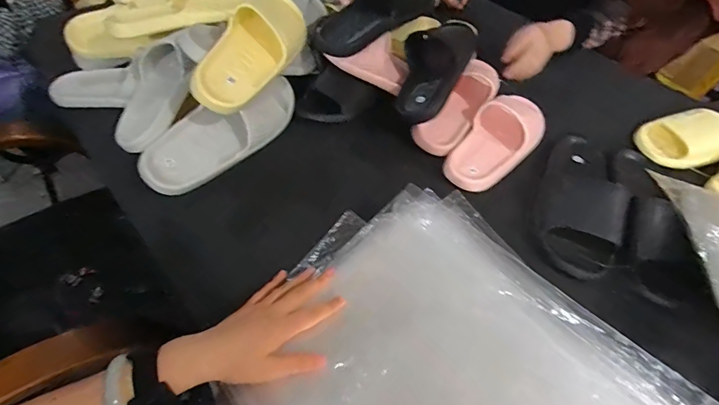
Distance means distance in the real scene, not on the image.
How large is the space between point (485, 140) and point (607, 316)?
12.52 inches

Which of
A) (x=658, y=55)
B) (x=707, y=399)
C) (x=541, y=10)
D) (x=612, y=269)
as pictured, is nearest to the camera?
(x=707, y=399)

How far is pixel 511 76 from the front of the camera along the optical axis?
75.7cm

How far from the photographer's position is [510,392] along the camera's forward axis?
0.416 meters

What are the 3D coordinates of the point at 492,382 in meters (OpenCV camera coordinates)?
(0.137, 0.186, 0.422)

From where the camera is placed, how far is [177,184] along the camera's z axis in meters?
0.582

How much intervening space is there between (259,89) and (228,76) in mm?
47

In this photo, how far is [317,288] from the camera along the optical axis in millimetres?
475

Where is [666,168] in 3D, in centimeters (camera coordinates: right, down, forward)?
(52.4, -5.9, 67.8)

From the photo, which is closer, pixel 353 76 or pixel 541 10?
pixel 353 76

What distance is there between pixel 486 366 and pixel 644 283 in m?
0.262

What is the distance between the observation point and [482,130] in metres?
0.687

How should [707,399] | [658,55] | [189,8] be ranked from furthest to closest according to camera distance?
[658,55]
[189,8]
[707,399]

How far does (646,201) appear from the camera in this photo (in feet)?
1.768

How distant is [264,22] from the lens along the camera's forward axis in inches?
22.82

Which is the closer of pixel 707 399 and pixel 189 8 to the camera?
pixel 707 399

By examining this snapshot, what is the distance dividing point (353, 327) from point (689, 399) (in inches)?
13.05

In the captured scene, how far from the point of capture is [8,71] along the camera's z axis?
3.335ft

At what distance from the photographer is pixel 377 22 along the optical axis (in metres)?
0.668

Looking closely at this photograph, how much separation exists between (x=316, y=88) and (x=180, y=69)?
8.70 inches

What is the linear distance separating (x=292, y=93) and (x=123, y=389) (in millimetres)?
493

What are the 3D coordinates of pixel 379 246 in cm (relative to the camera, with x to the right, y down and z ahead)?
(2.5, 5.4, 50.9)
